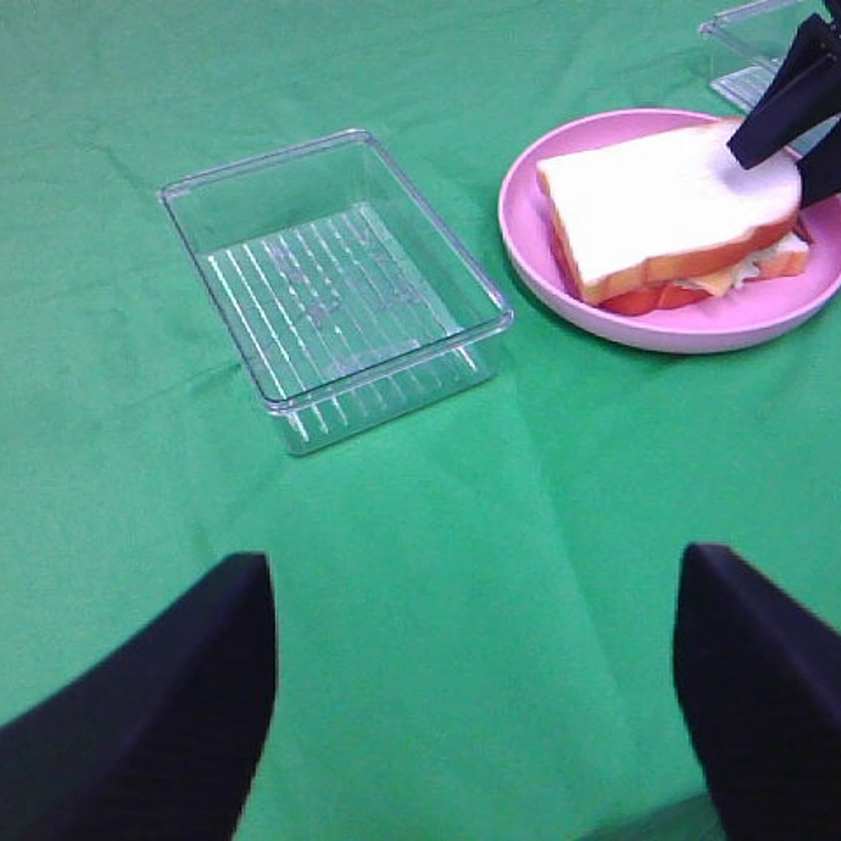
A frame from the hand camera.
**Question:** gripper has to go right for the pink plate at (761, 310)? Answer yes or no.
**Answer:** yes

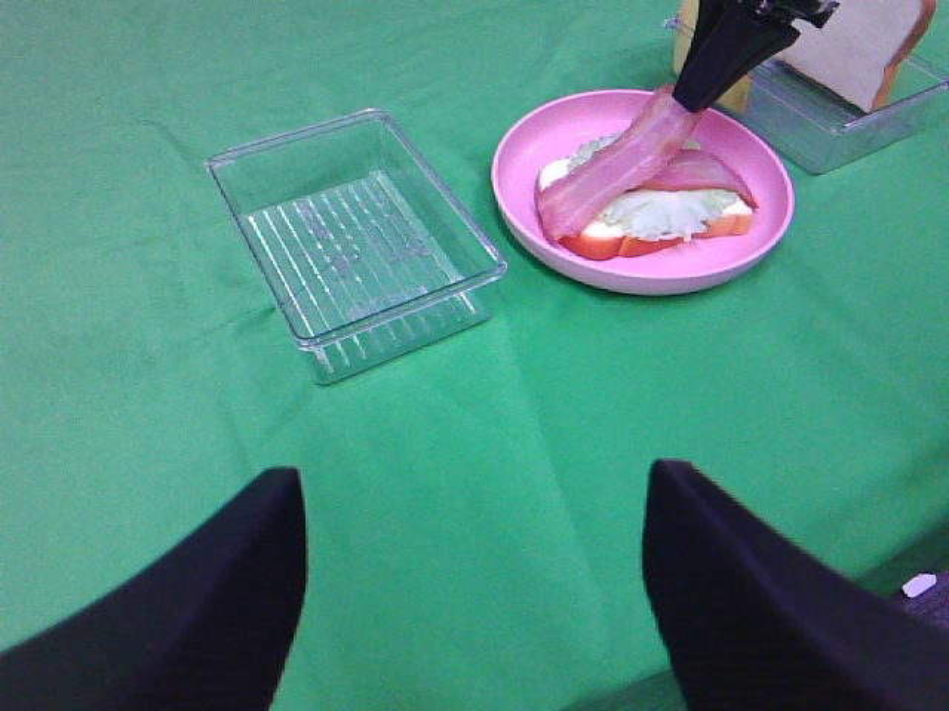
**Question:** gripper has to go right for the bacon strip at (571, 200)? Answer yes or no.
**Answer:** yes

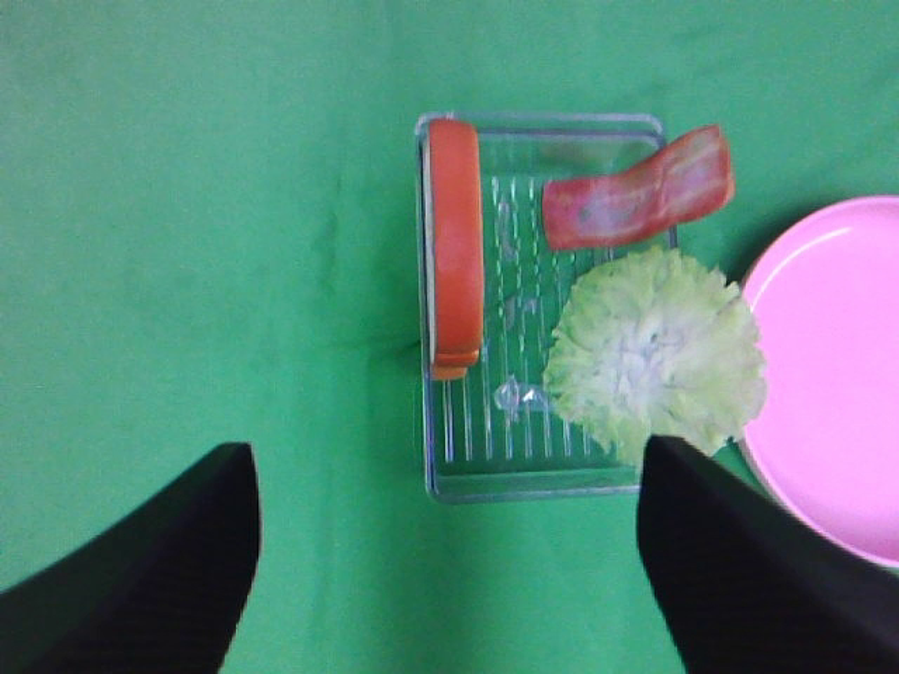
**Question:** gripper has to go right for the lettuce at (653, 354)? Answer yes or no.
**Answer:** yes

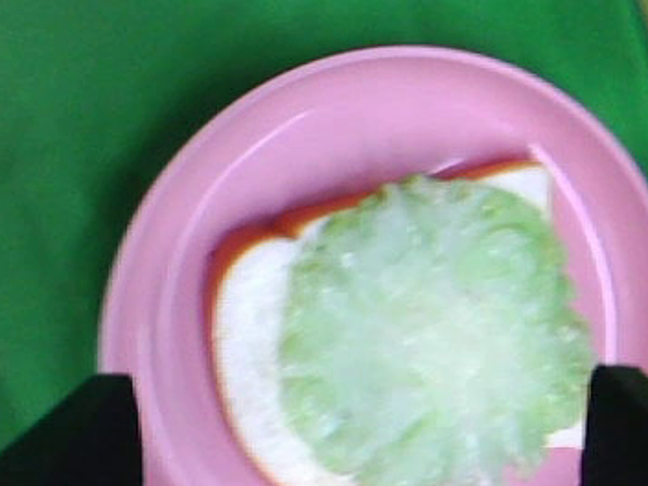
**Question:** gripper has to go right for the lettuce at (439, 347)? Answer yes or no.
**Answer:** yes

